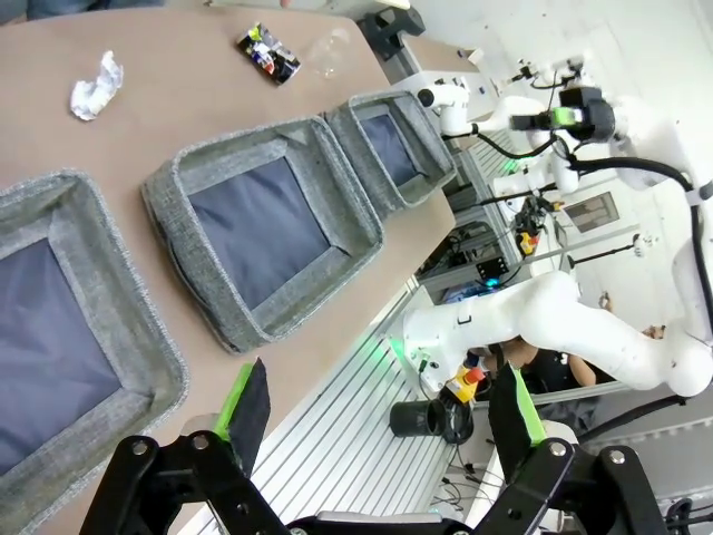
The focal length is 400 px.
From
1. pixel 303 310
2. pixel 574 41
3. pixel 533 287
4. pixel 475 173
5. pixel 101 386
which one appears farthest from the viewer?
pixel 574 41

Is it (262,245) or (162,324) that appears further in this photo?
(262,245)

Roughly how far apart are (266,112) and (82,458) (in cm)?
54.4

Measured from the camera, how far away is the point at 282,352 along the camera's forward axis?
0.521 metres

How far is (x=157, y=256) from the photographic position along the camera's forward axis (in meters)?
0.411

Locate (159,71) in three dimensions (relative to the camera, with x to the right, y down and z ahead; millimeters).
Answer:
(-258, -279, 462)

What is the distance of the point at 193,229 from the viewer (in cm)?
38.2

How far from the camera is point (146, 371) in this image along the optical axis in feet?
1.104

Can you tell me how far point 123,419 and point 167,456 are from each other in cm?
27.7

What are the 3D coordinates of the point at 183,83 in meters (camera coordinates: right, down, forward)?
(-0.231, -0.270, 0.489)

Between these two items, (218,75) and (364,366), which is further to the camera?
(364,366)

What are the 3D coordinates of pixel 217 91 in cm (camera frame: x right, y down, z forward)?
(-19.3, -27.2, 53.4)

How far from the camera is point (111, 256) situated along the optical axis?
312 millimetres

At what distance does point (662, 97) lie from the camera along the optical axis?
1926mm

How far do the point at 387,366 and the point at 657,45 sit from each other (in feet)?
9.215

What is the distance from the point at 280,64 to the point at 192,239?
15.22 inches

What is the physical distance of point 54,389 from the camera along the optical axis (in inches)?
11.37

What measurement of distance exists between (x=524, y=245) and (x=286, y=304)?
1.355m

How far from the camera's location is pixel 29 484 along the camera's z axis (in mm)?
235

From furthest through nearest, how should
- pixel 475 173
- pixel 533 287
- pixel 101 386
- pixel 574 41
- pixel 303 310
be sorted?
pixel 574 41 → pixel 475 173 → pixel 533 287 → pixel 303 310 → pixel 101 386

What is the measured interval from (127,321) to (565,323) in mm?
689

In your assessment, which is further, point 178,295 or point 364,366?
point 364,366

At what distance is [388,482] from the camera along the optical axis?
0.762m
